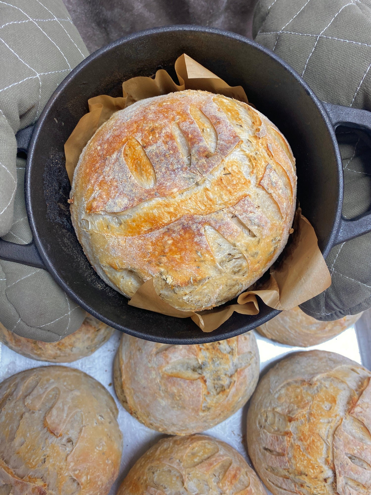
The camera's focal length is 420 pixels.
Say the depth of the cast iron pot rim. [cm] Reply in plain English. Roughly 35.2 cm from the viewpoint.
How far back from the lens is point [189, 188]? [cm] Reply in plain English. About 33.3 cm.
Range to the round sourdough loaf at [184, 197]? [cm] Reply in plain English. I'd estimate 33.4 cm.
